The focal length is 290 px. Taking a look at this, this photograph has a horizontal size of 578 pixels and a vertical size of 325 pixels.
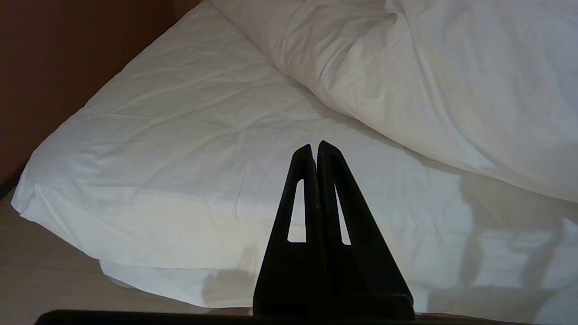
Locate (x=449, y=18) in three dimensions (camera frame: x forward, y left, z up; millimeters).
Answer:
(380, -208, 192)

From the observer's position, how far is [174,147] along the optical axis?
499 millimetres

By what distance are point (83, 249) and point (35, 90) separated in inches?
42.00

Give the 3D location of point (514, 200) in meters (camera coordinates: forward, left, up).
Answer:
(0.426, -0.327, -0.049)

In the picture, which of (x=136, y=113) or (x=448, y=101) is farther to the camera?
(x=136, y=113)

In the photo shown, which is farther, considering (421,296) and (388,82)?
(421,296)

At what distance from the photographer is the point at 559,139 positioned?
332 millimetres

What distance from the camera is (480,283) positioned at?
0.47 m

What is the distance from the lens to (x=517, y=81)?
343 mm

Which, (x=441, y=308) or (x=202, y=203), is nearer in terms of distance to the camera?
(x=202, y=203)

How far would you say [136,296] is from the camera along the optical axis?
2.860 feet

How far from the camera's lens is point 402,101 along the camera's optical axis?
0.43 meters

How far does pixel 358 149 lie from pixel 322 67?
16.2 cm

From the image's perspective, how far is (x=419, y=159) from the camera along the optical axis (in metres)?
0.47

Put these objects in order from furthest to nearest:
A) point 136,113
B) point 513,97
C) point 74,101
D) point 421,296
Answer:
1. point 74,101
2. point 136,113
3. point 421,296
4. point 513,97

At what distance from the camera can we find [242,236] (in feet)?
1.57

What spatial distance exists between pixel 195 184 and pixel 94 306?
694 mm

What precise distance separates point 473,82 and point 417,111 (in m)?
0.08

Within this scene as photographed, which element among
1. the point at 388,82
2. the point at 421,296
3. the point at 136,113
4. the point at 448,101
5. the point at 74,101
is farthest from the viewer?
the point at 74,101

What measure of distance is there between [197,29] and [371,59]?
634mm

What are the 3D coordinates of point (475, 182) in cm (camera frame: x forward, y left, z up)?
(44.4, -28.1, -2.3)

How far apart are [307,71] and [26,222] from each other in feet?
3.81

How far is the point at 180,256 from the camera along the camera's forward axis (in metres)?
0.54
